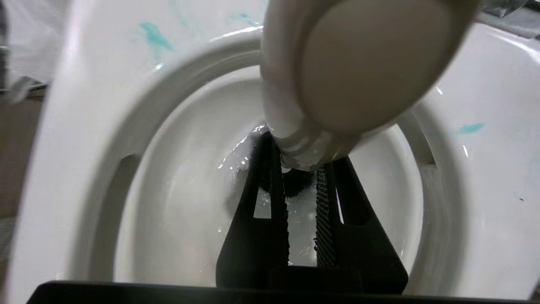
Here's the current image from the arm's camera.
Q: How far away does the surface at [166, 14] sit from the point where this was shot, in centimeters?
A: Approximately 18.4 centimeters
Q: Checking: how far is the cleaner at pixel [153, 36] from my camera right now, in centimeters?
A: Approximately 18.5 centimeters
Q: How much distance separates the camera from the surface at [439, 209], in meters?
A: Approximately 0.229 meters
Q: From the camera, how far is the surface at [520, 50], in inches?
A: Approximately 7.1 inches
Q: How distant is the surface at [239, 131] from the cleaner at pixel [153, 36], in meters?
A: Approximately 0.155 meters
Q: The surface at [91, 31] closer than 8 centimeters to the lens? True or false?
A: False
